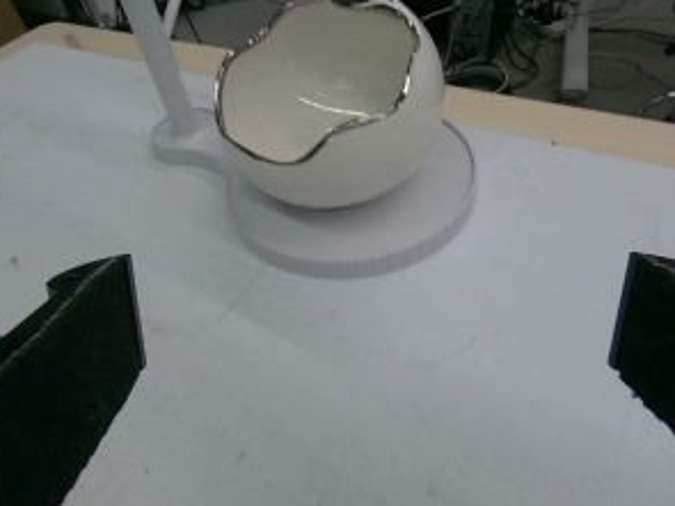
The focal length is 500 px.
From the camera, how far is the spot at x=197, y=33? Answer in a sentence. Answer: The spot at x=197, y=33 lies at roughly 225.2 cm from the camera.
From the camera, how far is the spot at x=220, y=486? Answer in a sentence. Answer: The spot at x=220, y=486 lies at roughly 22.0 cm from the camera.
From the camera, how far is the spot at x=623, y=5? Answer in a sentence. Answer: The spot at x=623, y=5 lies at roughly 178.0 cm from the camera.
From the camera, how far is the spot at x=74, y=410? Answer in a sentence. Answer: The spot at x=74, y=410 lies at roughly 6.9 cm from the camera.
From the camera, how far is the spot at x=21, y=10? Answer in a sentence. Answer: The spot at x=21, y=10 lies at roughly 207.2 cm from the camera.
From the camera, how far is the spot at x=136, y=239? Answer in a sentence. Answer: The spot at x=136, y=239 lies at roughly 33.4 cm from the camera.
